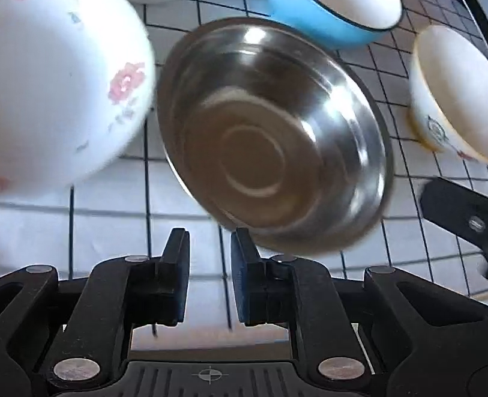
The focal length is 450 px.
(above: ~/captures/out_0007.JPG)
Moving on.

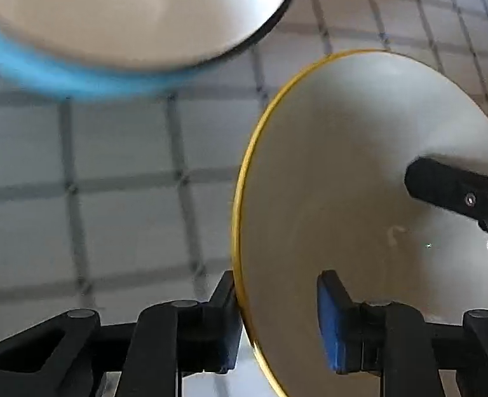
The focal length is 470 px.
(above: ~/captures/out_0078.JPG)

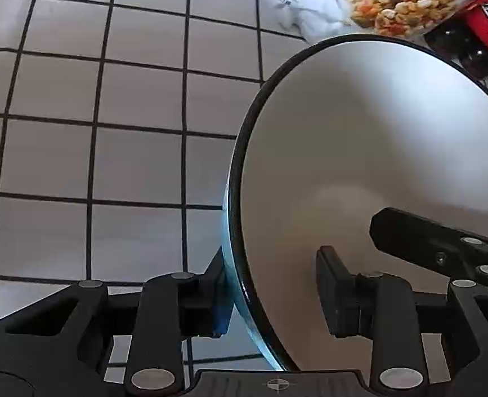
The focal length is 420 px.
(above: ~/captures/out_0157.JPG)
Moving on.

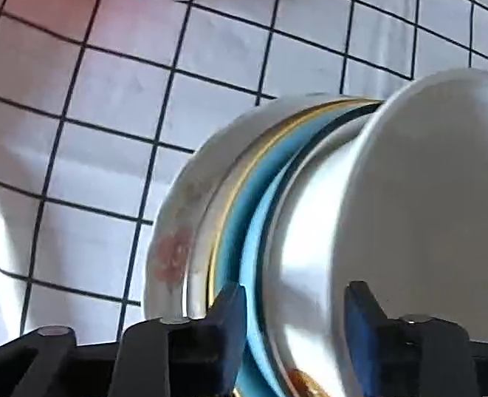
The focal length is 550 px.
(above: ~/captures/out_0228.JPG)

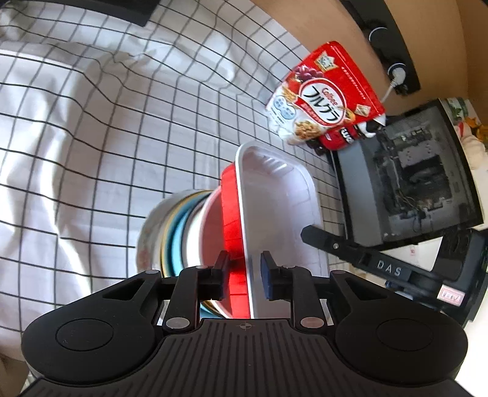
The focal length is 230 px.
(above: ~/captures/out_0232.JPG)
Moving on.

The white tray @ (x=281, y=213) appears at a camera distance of 0.214 m.
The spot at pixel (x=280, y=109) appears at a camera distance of 0.486 m.
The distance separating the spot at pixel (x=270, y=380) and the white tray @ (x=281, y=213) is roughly 0.179 m.
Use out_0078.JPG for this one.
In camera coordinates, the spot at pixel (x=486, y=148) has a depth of 0.179 m.
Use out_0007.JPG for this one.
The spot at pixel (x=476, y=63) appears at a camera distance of 0.422 m.
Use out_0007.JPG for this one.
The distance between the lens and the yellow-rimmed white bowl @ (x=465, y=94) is 0.428 m.
